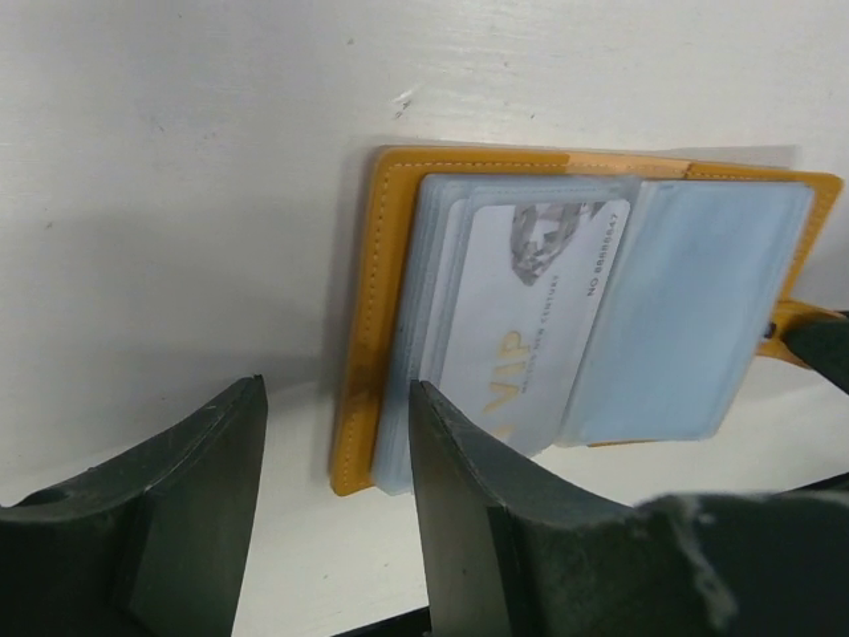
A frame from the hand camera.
The distance separating the pale credit card seen at (540, 252) from the fingertips is 0.06 m.
